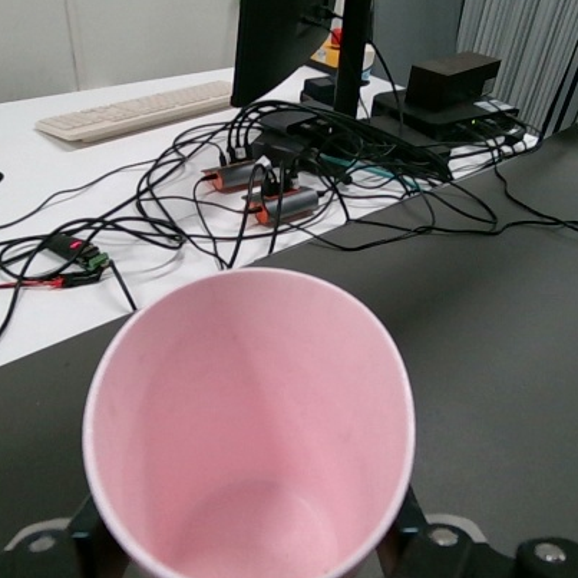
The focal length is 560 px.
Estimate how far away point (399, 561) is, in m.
0.117
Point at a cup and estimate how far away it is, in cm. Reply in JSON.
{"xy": [253, 422], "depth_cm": 17.5}
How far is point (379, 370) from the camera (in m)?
0.133
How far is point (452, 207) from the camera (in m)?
0.851
